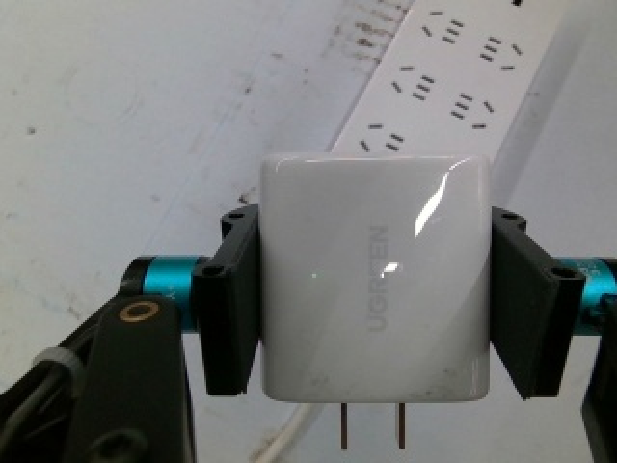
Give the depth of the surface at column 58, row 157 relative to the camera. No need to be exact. 29cm
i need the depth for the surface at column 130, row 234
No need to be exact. 27cm
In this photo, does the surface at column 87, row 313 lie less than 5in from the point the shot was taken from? No
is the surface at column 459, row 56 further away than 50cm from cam No
